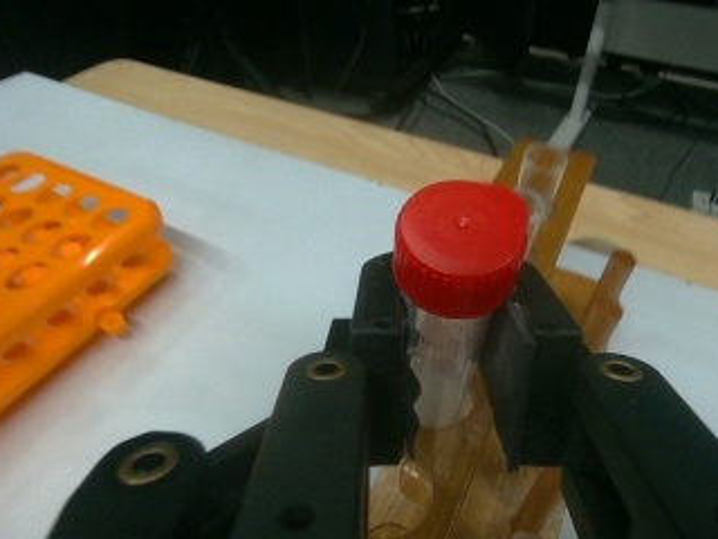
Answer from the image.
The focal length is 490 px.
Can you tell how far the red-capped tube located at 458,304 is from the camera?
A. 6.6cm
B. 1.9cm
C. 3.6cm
A.
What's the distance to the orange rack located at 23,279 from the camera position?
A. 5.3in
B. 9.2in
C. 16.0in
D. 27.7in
B.
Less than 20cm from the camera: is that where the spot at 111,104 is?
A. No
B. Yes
A.
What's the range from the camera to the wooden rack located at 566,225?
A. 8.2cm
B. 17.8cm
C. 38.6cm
B.
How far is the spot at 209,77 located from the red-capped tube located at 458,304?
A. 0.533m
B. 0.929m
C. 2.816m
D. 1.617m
D.
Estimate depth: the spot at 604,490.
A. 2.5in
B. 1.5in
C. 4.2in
A.
